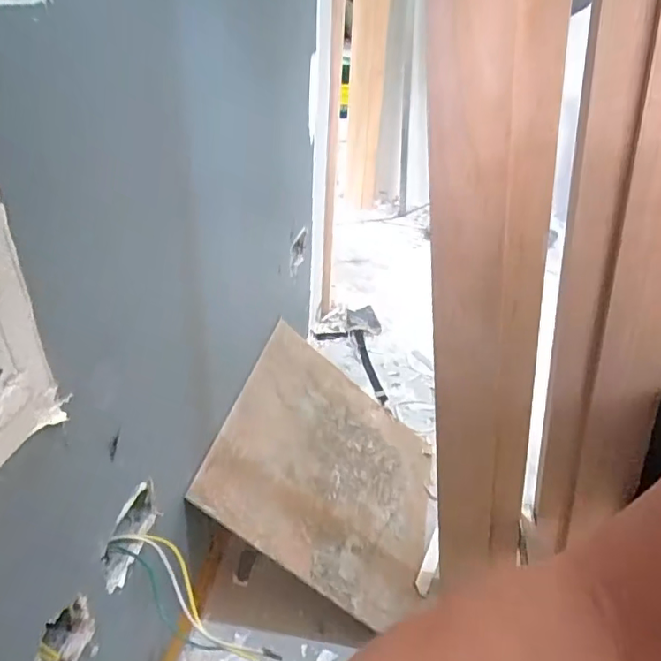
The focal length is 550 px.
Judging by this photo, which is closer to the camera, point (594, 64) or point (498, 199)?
point (594, 64)

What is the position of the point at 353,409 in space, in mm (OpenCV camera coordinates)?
(44, 154, 1068)

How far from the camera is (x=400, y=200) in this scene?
2.406m

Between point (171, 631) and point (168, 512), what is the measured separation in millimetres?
489

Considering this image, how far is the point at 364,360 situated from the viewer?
4.854 feet

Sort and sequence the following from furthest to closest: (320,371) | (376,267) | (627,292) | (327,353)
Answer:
1. (376,267)
2. (327,353)
3. (320,371)
4. (627,292)

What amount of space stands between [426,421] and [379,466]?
271 mm

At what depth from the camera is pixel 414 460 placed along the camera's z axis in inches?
44.45

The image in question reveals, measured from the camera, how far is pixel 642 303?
59.0cm

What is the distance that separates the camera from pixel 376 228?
2404 mm

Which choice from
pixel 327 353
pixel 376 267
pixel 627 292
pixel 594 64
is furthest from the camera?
pixel 376 267

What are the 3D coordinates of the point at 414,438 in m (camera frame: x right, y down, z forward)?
(0.179, 0.232, 1.172)

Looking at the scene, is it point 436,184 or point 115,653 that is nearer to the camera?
point 436,184

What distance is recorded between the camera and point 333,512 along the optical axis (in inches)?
35.07

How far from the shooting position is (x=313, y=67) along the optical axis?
3.595 ft

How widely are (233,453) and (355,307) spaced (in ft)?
3.080

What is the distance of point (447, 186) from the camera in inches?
20.84

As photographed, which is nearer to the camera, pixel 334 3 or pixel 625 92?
pixel 625 92

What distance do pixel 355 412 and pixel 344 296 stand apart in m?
0.706

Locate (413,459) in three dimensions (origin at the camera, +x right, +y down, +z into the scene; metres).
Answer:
(0.170, 0.267, 1.128)

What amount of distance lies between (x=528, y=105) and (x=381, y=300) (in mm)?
1033

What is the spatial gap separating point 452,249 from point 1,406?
0.424 m

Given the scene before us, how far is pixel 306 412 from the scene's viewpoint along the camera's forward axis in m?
0.992
